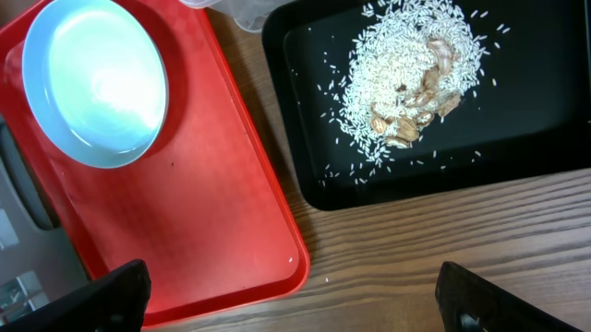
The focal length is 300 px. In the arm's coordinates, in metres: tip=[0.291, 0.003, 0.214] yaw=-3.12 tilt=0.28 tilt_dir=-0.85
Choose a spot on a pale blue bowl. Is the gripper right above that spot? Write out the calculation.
Pale blue bowl: pixel (95, 72)
Going straight down, the gripper lands at: (332, 154)
Gap right in the picture: about -0.272 m
Gap up in the picture: about 0.084 m
Picture right, in the arm's axes = (cos(yaw), sin(yaw)) = (cos(-3.12), sin(-3.12)) = (-1.000, -0.022)
Picture up, in the arm's axes = (-sin(yaw), cos(yaw)) = (0.022, -1.000)
Move = gap right * picture right + gap up * picture up = -0.272 * (-1.000, -0.022) + 0.084 * (0.022, -1.000) = (0.274, -0.078) m
New position = tip + move = (0.291, 0.003) + (0.274, -0.078) = (0.565, -0.075) m
Length of the move = sqrt(0.274^2 + (-0.078)^2) = 0.285 m
Lined up (within 0.02 m)? 0.285 >= 0.02, so no
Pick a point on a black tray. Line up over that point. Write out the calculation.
Black tray: pixel (522, 124)
Going straight down, the gripper lands at: (332, 154)
Gap right in the picture: about 0.166 m
Gap up in the picture: about 0.036 m
Picture right, in the arm's axes = (cos(yaw), sin(yaw)) = (cos(-3.12), sin(-3.12)) = (-1.000, -0.022)
Picture up, in the arm's axes = (-sin(yaw), cos(yaw)) = (0.022, -1.000)
Move = gap right * picture right + gap up * picture up = 0.166 * (-1.000, -0.022) + 0.036 * (0.022, -1.000) = (-0.165, -0.040) m
New position = tip + move = (0.291, 0.003) + (-0.165, -0.040) = (0.126, -0.037) m
Length of the move = sqrt((-0.165)^2 + (-0.040)^2) = 0.170 m
Already lined up (within 0.02 m)? 0.170 >= 0.02, so no
